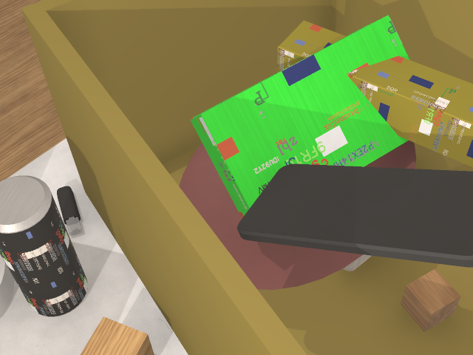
The range from the camera to the plug at (69, 210) is 63.5 cm.
Relative to the camera, the block at (429, 299) sits at a depth of 53.6 cm.
Pixel (7, 155) lies at roughly 170.0 cm from the camera.
